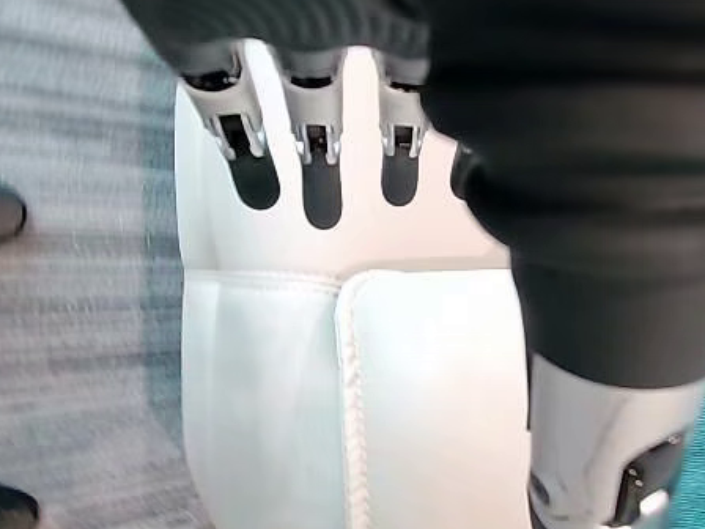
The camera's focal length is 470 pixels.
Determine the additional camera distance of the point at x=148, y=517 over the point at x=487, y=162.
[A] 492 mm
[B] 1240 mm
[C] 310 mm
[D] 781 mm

[A] 492 mm

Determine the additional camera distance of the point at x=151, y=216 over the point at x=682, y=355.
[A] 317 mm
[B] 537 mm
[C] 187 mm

[B] 537 mm

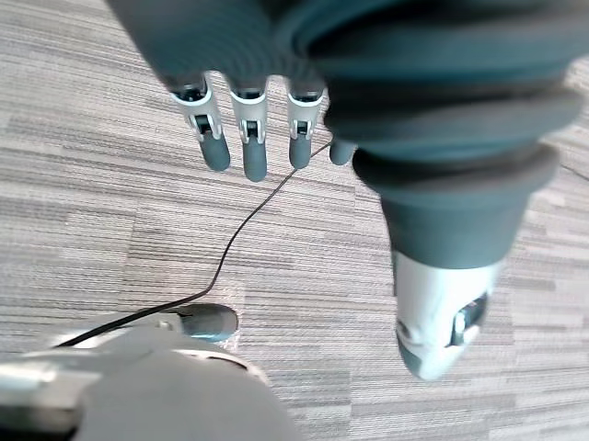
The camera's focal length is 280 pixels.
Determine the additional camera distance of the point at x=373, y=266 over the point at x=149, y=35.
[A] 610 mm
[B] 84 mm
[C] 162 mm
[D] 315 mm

[A] 610 mm

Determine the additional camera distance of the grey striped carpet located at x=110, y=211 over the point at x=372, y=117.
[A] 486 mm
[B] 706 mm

[A] 486 mm

